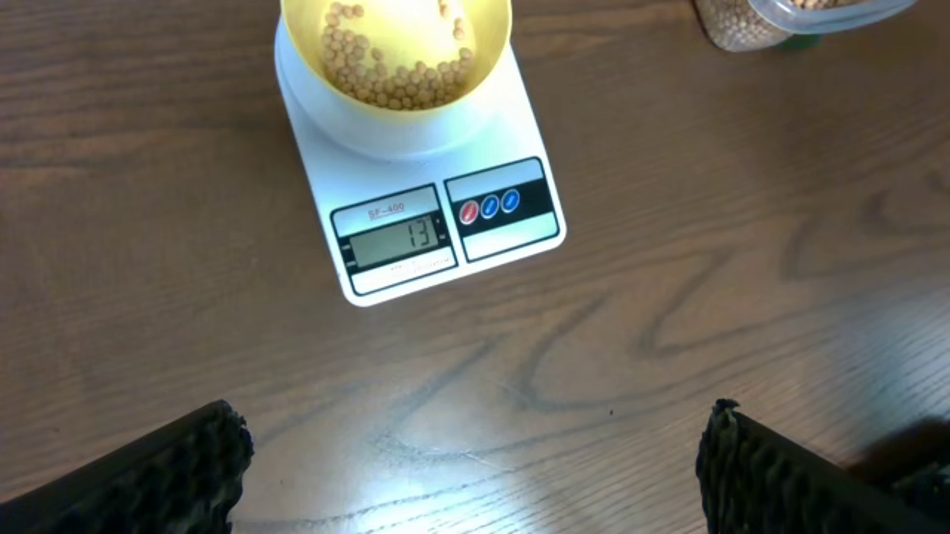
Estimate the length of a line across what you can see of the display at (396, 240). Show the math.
Physical size ≈ 5.2 cm
Edge pixels: (353, 253), (434, 230)
Apparent size = sqrt((434 - 353)^2 + (253 - 230)^2) = 84 px
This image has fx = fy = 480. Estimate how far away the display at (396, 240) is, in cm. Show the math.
Distance from the camera = focal length * physical size / apparent size = 480 * 5.2 / 84 = 29.7 cm
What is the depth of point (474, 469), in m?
0.32
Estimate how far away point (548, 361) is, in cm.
33.3
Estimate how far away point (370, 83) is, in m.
0.28
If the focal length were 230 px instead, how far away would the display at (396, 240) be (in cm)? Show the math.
Distance from the camera = focal length * physical size / apparent size = 230 * 5.2 / 84 = 14.2 cm
